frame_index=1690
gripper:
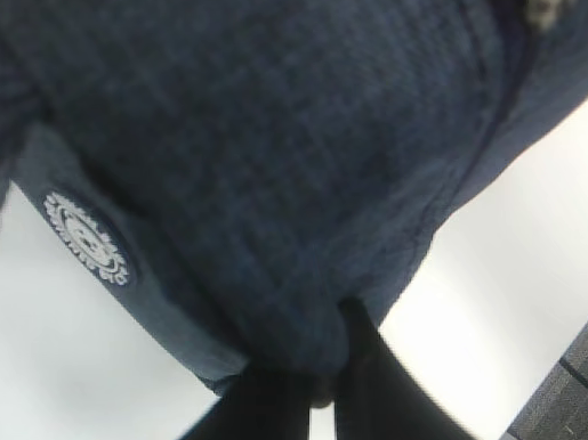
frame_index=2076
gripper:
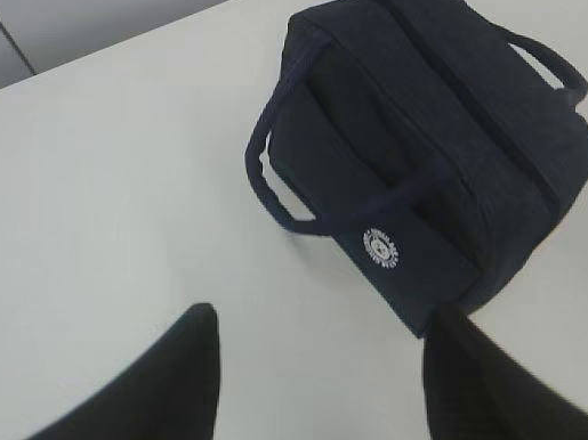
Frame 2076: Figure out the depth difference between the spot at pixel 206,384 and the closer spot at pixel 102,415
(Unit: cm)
2.8 centimetres
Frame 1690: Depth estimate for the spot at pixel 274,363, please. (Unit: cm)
9.4 centimetres
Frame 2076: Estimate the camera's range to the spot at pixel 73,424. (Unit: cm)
7.6 centimetres
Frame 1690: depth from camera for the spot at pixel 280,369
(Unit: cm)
9.0 centimetres
